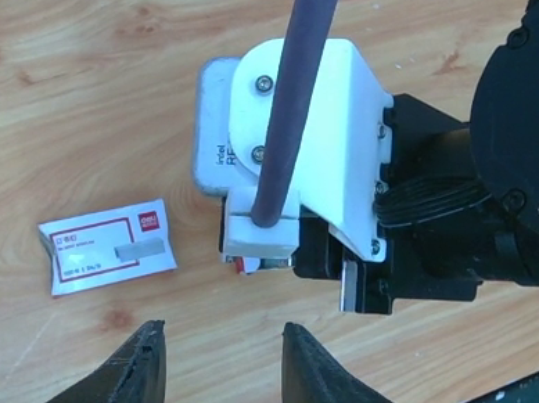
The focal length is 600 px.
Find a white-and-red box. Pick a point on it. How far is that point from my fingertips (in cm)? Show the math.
Where the fingertips would meet: at (222, 332), depth ≈ 14.9 cm
White-and-red box: at (108, 248), depth ≈ 31.7 cm
Ahead = object depth − fingertip depth = 31.7 − 14.9 = 16.8 cm
Right of the fingertips ≈ -6.2 cm
Down from the fingertips ≈ -2.4 cm
Total distance = √(ahead² + right² + down²) = √(16.8² + (-6.2)² + (-2.4)²) = 18.1 cm
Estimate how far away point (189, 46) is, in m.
0.348
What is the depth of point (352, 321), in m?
0.354
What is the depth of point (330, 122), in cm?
16.5
